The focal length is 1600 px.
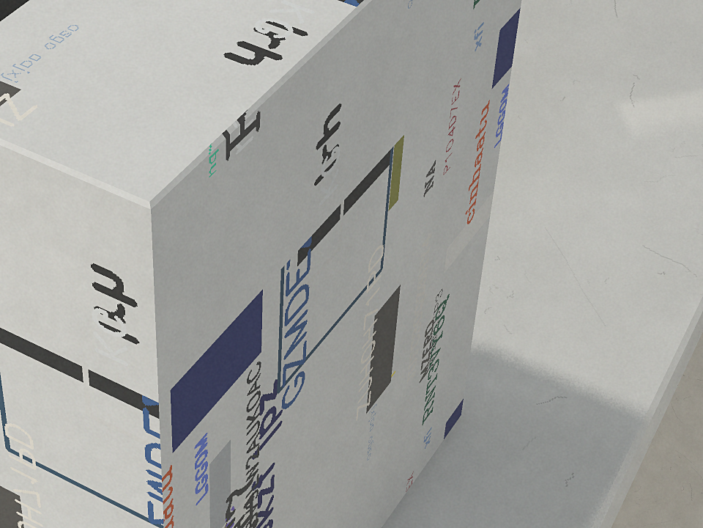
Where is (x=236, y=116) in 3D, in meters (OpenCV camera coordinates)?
(-0.021, -0.027, 0.293)

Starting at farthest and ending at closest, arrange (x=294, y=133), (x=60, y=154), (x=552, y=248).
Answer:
(x=552, y=248) → (x=294, y=133) → (x=60, y=154)

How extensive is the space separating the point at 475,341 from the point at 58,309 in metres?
0.261

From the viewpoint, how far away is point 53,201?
0.286 metres

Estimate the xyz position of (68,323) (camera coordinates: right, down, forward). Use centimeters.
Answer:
(-5.4, 1.1, 30.6)

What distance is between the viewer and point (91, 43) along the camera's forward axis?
307mm

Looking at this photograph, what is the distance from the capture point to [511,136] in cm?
63.2

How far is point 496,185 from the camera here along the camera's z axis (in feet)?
1.998

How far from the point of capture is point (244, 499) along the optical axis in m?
0.368

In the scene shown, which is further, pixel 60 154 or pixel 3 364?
pixel 3 364

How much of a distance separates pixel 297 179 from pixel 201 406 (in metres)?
0.050

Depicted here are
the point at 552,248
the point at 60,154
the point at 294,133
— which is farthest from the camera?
the point at 552,248

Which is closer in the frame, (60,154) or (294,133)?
(60,154)

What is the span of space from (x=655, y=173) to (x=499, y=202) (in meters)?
0.066

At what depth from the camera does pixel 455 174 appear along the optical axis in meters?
0.418

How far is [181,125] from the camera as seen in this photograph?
0.290m

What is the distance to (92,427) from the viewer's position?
32.3 centimetres

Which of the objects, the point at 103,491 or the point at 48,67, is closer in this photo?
the point at 48,67

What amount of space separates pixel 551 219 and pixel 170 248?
12.92 inches

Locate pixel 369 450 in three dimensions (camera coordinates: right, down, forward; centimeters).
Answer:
(0.5, 5.1, 44.2)

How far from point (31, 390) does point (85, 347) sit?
0.99 inches

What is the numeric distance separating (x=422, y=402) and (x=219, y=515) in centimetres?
12.7

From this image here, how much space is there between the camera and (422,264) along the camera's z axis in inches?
16.62
